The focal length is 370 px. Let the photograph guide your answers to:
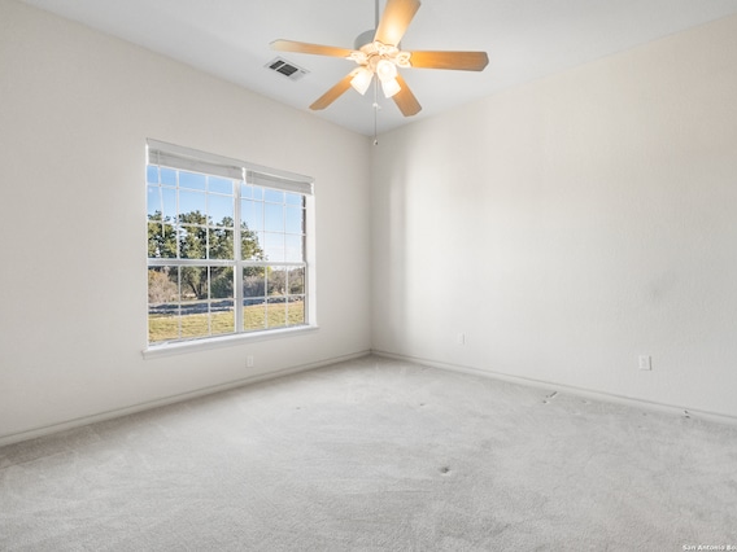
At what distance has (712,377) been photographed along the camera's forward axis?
2.68 metres

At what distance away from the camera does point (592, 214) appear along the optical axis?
3227 mm

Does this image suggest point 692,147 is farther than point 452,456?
Yes

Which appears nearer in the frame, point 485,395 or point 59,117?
point 59,117

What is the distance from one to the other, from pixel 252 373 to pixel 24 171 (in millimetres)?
2364

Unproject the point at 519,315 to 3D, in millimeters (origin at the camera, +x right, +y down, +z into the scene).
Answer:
(1519, 397, 3675)

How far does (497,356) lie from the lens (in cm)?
383

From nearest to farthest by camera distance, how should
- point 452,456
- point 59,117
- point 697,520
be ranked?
1. point 697,520
2. point 452,456
3. point 59,117

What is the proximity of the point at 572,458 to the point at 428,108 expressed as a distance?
3.57 meters

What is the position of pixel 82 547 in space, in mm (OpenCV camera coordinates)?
(-1166, 1111, 1554)

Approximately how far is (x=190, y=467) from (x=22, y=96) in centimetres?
266

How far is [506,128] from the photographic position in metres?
3.73

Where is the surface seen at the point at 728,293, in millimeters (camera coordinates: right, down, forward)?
(2616, 127, 2618)

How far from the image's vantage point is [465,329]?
13.4 feet

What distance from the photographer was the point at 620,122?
3063 mm

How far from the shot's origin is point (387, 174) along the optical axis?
482 cm

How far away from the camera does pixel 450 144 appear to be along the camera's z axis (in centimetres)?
418

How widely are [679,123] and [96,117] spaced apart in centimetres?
444

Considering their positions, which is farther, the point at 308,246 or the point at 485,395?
the point at 308,246

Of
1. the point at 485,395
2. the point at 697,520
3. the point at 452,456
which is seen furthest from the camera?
the point at 485,395

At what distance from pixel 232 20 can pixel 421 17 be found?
4.45 ft

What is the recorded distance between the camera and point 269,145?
12.9 ft

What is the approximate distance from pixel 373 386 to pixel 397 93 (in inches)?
102
